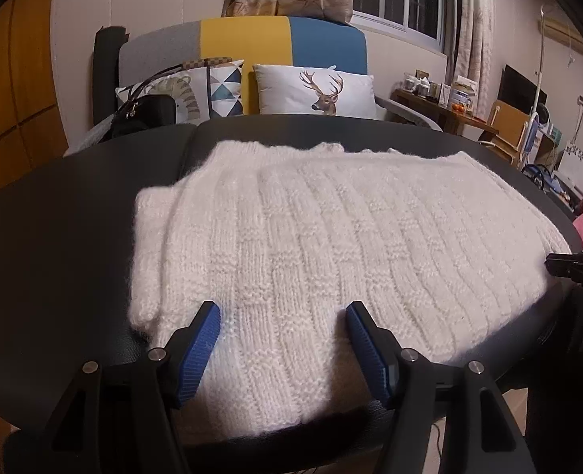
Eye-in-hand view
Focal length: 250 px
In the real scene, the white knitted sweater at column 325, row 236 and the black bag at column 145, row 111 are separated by 32.2 in, point to point.
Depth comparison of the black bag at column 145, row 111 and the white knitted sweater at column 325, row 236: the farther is the black bag.
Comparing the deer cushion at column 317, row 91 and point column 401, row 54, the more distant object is point column 401, row 54.
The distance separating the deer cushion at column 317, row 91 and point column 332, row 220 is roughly 34.4 in.
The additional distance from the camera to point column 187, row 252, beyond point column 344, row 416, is 1.7 in.
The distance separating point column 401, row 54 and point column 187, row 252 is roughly 67.9 in.
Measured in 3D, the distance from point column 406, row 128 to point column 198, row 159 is 19.6 in.
